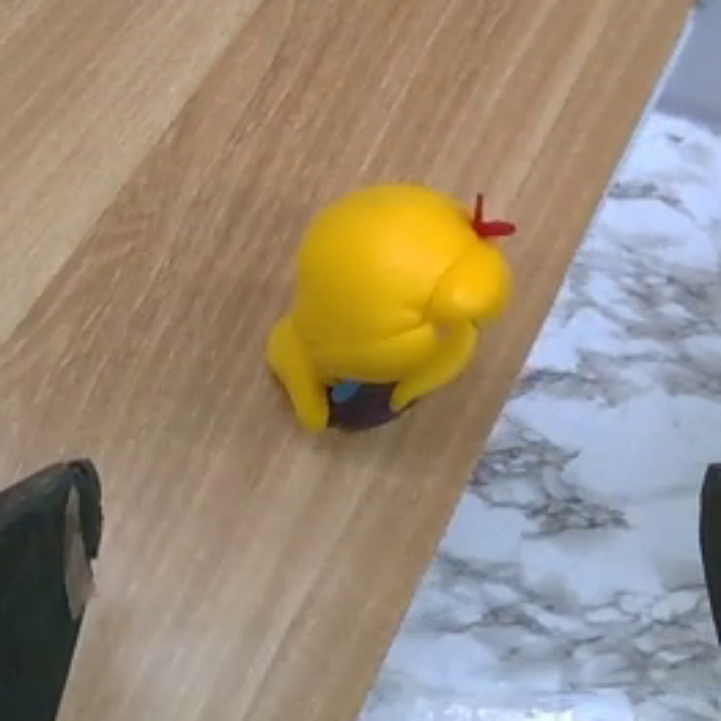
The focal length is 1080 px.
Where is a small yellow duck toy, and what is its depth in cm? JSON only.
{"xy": [398, 283], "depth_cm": 17.1}
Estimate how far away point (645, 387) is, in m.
0.730
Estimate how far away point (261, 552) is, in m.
0.208
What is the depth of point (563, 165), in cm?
26.2
